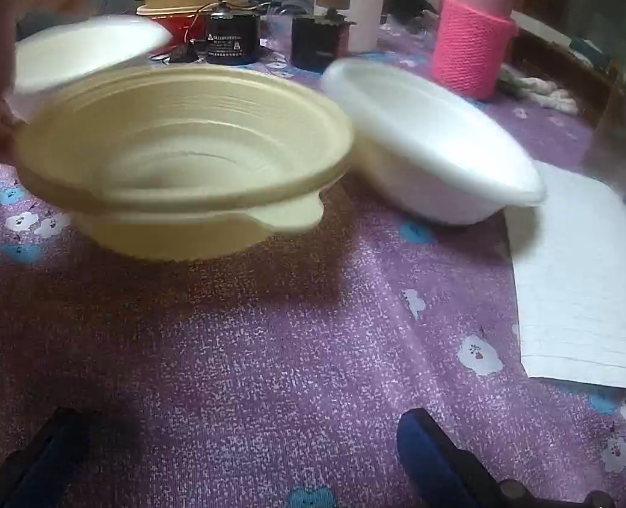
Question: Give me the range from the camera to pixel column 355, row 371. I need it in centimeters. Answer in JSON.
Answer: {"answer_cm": 12.1}

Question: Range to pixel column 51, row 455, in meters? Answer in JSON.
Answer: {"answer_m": 0.065}

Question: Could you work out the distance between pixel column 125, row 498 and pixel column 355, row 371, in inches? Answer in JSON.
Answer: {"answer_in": 3.3}

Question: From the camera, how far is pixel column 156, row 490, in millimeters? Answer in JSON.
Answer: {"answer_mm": 82}

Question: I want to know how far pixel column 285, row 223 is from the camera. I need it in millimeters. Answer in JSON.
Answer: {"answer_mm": 106}

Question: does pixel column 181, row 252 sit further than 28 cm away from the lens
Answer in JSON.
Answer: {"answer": false}

